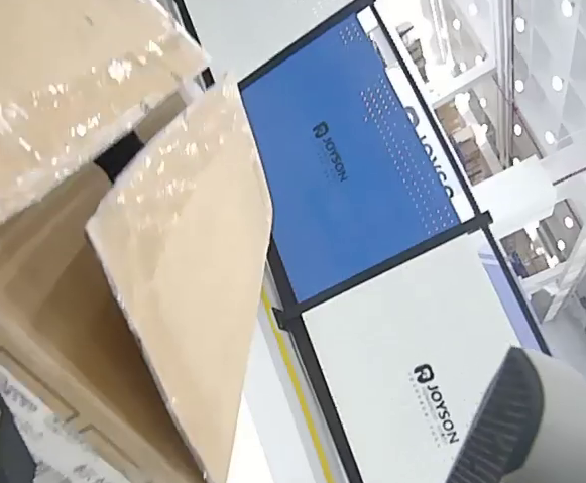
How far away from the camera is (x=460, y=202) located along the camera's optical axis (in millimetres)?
2462

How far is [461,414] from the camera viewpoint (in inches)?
84.97

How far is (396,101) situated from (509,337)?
1.349m

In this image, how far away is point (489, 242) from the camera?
2385 mm

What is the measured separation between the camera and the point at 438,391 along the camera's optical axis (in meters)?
2.225

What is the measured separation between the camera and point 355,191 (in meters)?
2.680

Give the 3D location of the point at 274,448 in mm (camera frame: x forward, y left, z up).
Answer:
(1884, 93, -856)

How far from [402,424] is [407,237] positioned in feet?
2.990

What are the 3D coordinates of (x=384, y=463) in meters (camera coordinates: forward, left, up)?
(2.209, -0.417, -1.069)

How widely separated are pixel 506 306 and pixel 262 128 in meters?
1.675

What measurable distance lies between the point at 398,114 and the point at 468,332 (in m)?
1.193

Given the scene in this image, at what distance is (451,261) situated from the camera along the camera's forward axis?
2390 millimetres

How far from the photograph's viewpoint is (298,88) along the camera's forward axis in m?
3.004

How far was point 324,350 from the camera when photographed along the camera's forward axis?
2487mm

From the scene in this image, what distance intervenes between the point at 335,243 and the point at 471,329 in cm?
80.8

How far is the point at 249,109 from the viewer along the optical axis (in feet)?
10.146

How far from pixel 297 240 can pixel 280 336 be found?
54.3cm

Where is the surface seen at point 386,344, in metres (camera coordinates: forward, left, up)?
(2.378, -0.433, -0.528)
